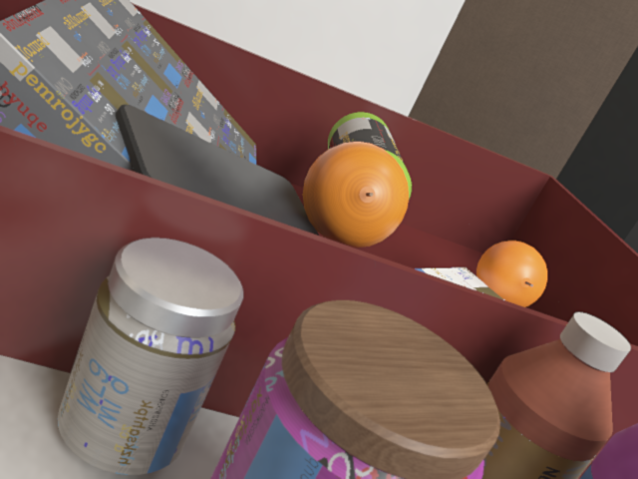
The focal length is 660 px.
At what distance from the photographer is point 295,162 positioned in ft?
2.378

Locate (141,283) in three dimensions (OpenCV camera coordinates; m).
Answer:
(-0.073, 0.018, 0.269)

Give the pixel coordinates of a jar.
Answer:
(149, 355)

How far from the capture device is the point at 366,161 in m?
0.424

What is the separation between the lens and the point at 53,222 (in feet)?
1.017

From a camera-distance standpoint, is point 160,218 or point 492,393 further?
point 492,393

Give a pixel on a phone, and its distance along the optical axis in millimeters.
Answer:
(207,169), 398 millimeters

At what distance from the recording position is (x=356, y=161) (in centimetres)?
42.3

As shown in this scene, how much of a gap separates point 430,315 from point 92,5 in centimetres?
32.8

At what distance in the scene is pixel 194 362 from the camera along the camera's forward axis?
0.280 meters

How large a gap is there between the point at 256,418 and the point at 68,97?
208 millimetres

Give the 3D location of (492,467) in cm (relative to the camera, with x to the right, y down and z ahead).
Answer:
(8.8, 11.5, 33.1)

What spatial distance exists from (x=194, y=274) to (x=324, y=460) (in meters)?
0.119

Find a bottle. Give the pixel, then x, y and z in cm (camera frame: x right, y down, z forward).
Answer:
[555,403], at (11.4, 7.9, 31.5)

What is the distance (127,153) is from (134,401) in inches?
5.61

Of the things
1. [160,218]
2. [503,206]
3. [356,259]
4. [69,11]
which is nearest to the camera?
[160,218]

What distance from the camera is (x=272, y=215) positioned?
420mm

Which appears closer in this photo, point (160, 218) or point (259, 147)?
point (160, 218)

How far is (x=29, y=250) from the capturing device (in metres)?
0.316

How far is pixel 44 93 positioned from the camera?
1.095 ft
